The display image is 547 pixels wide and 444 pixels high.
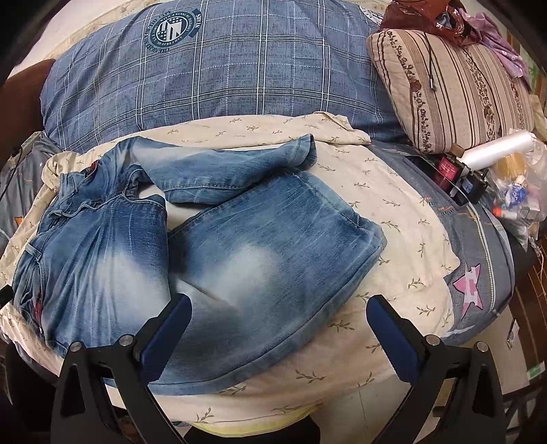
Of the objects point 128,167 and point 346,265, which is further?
point 128,167

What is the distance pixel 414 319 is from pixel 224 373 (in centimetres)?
18.7

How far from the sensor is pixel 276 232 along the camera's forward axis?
0.690 feet

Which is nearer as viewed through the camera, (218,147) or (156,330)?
(156,330)

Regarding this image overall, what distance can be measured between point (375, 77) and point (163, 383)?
2.281 feet

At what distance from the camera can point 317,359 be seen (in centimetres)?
15.7

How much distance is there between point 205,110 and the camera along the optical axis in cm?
41.5

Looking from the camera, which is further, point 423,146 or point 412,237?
point 423,146

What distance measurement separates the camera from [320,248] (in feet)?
0.652

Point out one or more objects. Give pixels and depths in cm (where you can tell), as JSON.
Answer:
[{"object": "jeans", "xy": [239, 246], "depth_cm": 19.8}, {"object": "striped pillow", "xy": [455, 85]}, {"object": "plastic roll", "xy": [496, 150]}]

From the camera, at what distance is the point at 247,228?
211mm

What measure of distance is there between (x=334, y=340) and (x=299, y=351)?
0.033 m

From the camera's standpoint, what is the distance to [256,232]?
0.209 metres

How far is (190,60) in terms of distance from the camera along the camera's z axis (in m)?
0.344

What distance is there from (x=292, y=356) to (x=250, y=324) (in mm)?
48

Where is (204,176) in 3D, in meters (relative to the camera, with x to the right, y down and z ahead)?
(-0.079, -0.061, 0.217)

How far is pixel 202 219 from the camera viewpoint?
0.218m

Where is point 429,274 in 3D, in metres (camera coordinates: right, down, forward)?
(0.184, 0.050, 0.201)
